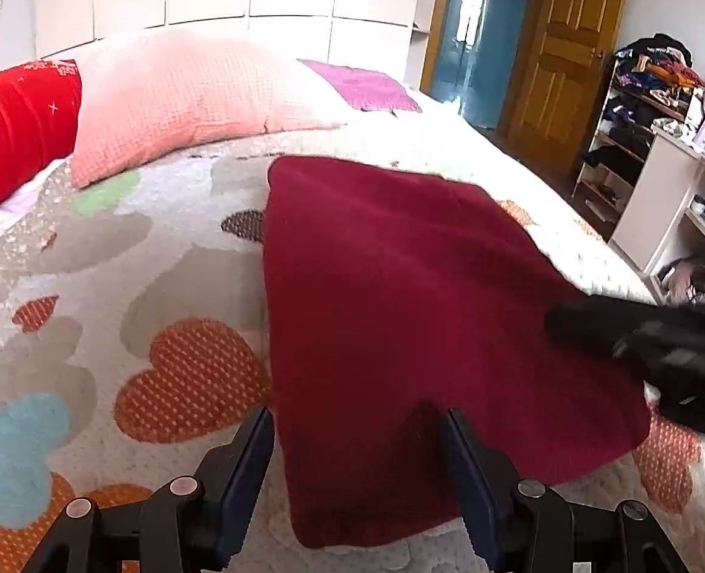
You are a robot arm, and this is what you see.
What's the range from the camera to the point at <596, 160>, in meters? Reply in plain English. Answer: In this image, the depth of the point at <596, 160> is roughly 1.819 m.
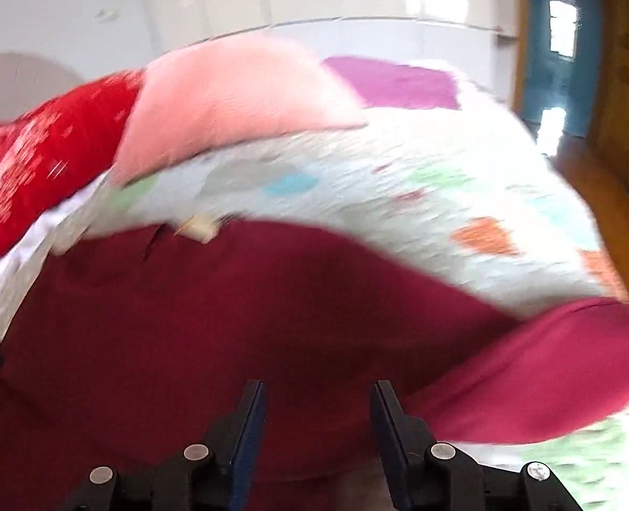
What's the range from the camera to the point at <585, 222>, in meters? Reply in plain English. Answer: In this image, the depth of the point at <585, 222> is roughly 0.293 m.
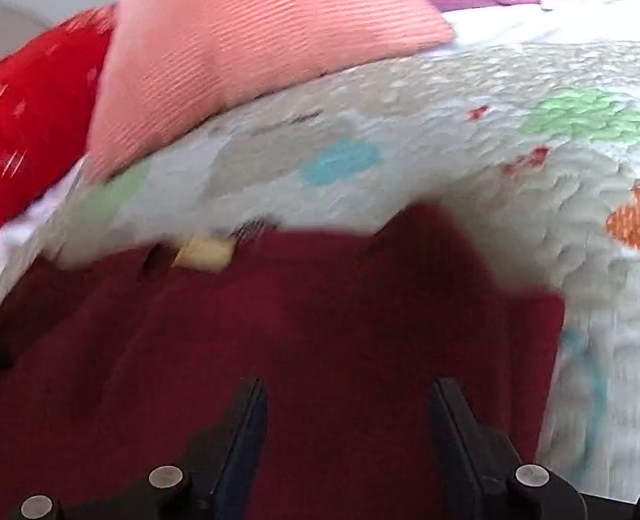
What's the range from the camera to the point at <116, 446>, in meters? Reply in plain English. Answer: In this image, the depth of the point at <116, 446> is roughly 0.188 m.
